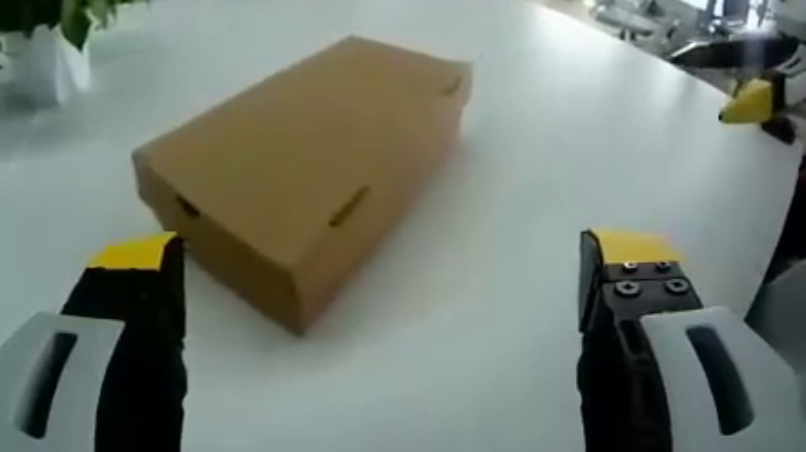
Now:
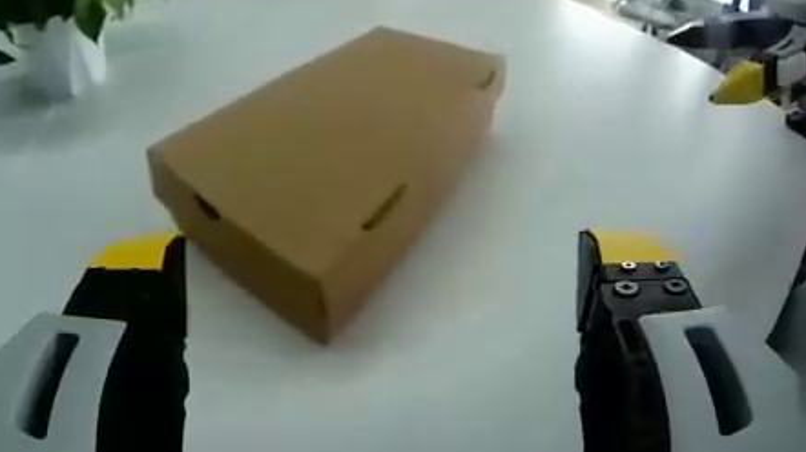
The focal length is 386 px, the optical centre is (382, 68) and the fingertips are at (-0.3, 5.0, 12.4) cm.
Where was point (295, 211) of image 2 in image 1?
[268, 210]
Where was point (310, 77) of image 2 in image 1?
[284, 85]
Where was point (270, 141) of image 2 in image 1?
[246, 145]
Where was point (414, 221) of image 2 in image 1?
[383, 221]
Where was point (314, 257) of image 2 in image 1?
[285, 251]
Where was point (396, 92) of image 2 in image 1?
[365, 99]
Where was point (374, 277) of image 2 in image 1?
[345, 272]
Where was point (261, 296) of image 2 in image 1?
[239, 290]
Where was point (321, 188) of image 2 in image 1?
[293, 189]
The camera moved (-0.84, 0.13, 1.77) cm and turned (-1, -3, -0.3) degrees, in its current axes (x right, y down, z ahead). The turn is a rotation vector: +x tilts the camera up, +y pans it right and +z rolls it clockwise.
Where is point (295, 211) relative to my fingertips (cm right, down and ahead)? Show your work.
In image 1: (268, 210)
Lens distortion: too large to triangulate
Depth ~ 19.0 cm
Right of the camera ~ -4.6 cm
Down from the camera ~ 7.6 cm
Offset = (right, down, depth) - fingertips = (-4.6, 7.6, 19.0) - (-0.3, 5.0, 12.4) = (-4.3, 2.6, 6.6) cm
Between the fingers? no
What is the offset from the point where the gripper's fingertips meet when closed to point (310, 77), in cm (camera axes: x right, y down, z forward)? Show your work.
In image 1: (284, 85)
Lens distortion: small
Corrected for the turn = (284, 85) rotated by (1, 3, 0.3) degrees = (305, 78)
Parallax in x = 305 - 310 = -5 px, too small to triangulate
Depth ~ 32.8 cm
Right of the camera = (x - centre x) * depth / focal length = (310 - 382) * 32.8 / 386 = -6.1 cm
Down from the camera = (y - centre y) * depth / focal length = (77 - 68) * 32.8 / 386 = 0.8 cm
Offset = (right, down, depth) - fingertips = (-6.1, 0.8, 32.8) - (-0.3, 5.0, 12.4) = (-5.8, -4.2, 20.4) cm
Between the fingers? no
